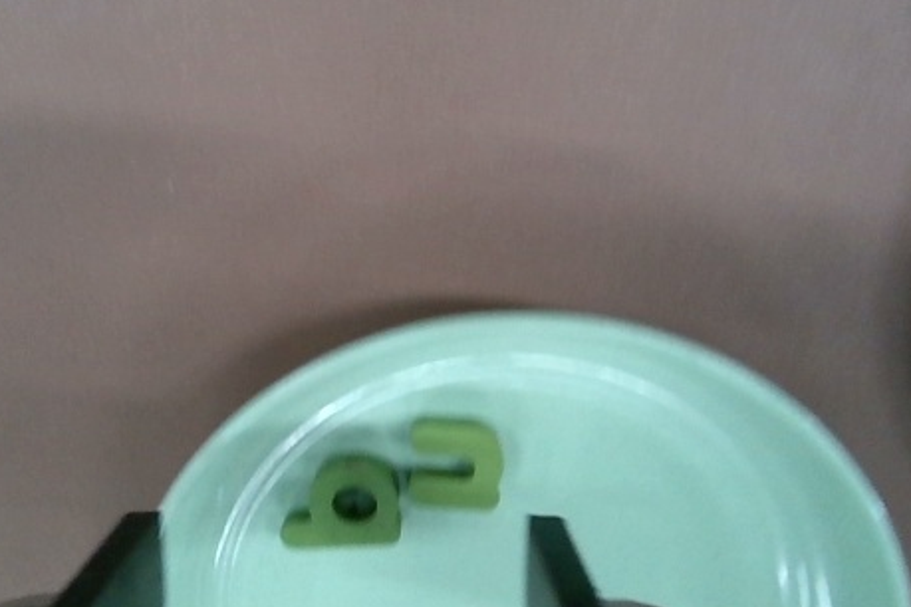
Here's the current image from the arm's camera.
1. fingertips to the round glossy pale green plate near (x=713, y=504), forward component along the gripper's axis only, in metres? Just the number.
0.037
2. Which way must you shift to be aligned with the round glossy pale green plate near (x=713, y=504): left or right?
right
